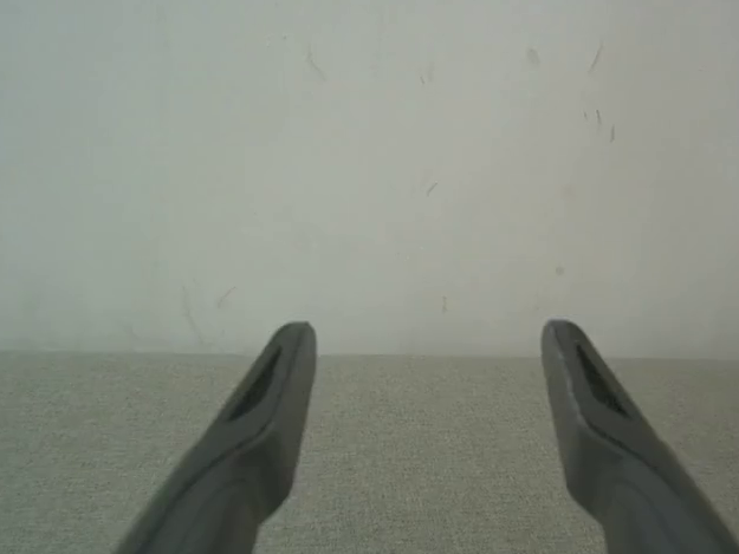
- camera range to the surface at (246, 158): 0.565 m
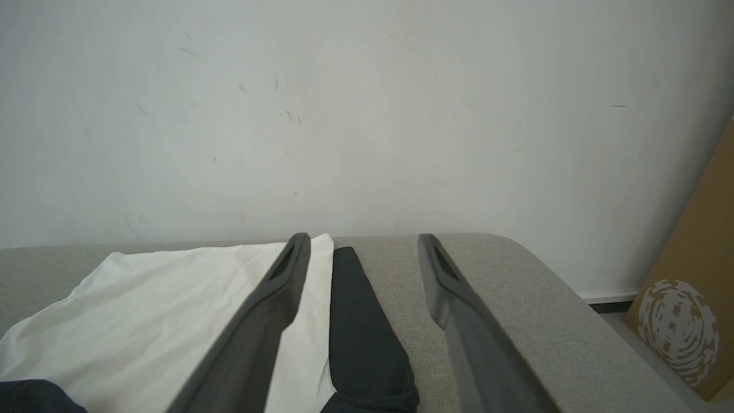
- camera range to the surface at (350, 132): 0.564 m
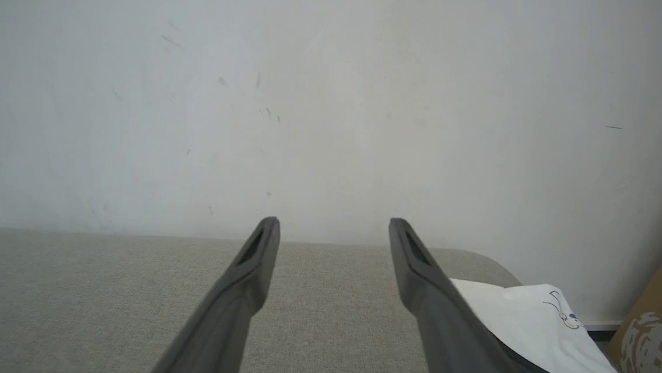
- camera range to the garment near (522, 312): 0.324 m
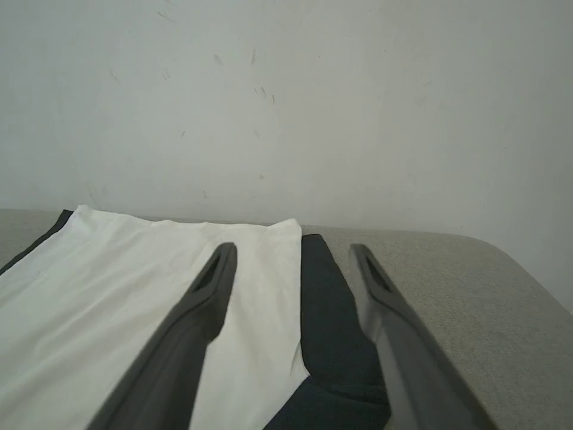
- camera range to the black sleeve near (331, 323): 0.289 m
